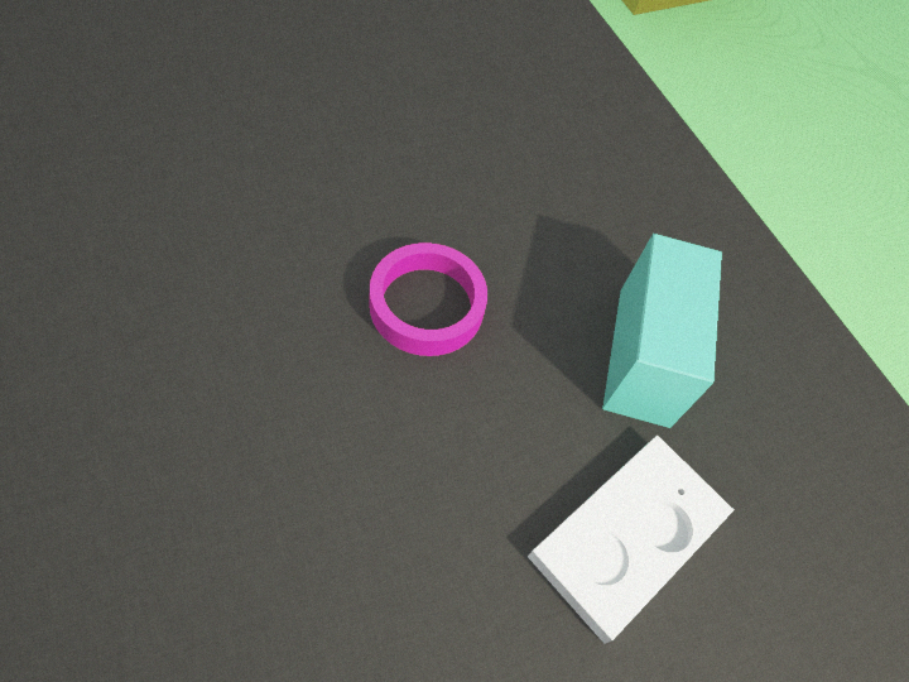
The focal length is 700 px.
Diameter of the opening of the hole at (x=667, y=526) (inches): 1.5
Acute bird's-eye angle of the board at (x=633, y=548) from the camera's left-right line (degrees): 41
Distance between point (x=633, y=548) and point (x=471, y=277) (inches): 9.7
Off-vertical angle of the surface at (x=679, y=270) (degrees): 90
